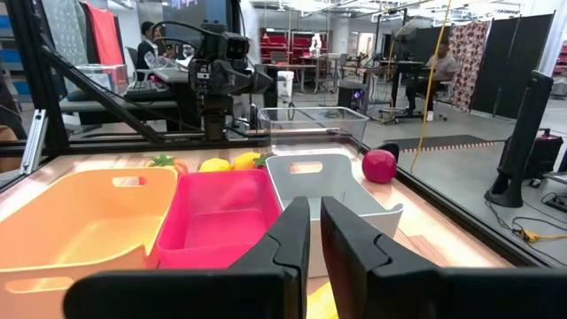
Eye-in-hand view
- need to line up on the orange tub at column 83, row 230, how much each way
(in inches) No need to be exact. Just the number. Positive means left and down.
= (11, 6)
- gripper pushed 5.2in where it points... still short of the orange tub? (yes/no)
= yes
